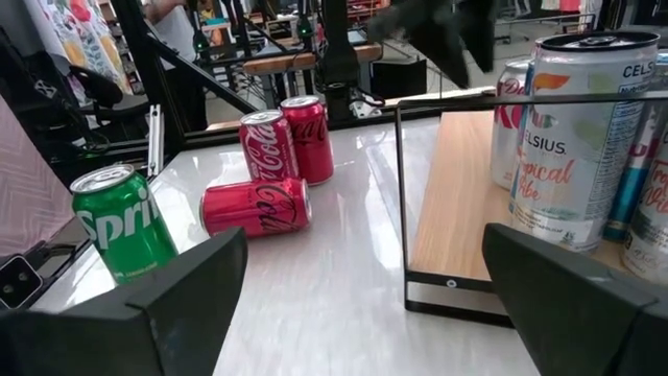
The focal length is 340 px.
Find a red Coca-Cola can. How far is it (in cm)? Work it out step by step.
Location: (303, 109)
Opposite edges: (299, 96), (324, 180)
Size in the image = sqrt((324 - 299)^2 + (180 - 96)^2) = 88 px
Real size: about 12.5 cm
Distance = focal length * real size / size in the image = 340 * 12.5 / 88 = 48.3 cm
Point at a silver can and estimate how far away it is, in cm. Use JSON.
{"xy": [578, 135], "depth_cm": 19.9}
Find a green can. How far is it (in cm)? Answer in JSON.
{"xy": [117, 212], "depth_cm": 30.9}
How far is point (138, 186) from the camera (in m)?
0.323
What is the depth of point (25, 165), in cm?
215.7
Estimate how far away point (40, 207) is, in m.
2.192
